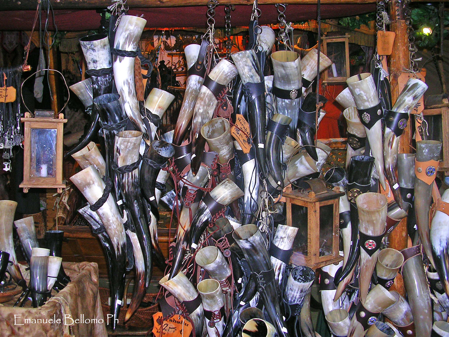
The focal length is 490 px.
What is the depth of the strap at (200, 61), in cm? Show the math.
Endpoints: (204, 37), (199, 76)
True size ≈ 14.0 cm
Size in the image = √((204 - 199)² + (76 - 37)²) = 39 px
Distance from the camera = focal length · true size / size in the image = 490 · 14.0 / 39 = 175.9 cm
